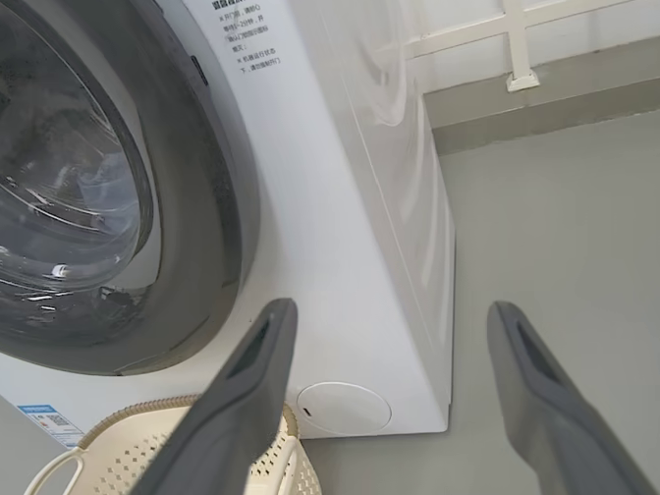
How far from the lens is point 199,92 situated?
0.30 metres

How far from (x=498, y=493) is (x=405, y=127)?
389 millimetres

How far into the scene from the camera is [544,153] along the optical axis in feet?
3.08

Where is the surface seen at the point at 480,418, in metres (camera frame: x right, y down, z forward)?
(0.169, 0.192, 0.526)

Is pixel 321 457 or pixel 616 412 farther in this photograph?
pixel 321 457

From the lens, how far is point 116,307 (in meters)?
0.45

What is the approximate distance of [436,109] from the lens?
1060 millimetres

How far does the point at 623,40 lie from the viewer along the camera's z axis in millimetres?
1003

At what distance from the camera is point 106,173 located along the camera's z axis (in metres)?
0.48

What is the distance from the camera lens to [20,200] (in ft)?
1.68

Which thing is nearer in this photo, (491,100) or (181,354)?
(181,354)

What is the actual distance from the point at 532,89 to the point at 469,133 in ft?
0.56

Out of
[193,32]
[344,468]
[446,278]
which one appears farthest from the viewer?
[446,278]

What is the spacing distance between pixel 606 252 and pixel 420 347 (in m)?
0.38

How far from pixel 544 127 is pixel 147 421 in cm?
90.3

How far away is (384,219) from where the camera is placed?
0.40 meters

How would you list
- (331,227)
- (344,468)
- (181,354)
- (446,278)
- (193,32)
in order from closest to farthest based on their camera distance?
(193,32), (331,227), (181,354), (344,468), (446,278)

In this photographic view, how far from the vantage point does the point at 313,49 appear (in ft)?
1.02

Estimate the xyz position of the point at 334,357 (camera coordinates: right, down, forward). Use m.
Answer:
(0.005, 0.108, 0.471)

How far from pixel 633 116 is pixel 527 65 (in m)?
0.25

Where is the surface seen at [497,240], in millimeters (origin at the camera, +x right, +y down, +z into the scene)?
(277, -12, 768)

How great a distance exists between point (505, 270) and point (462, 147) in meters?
0.42
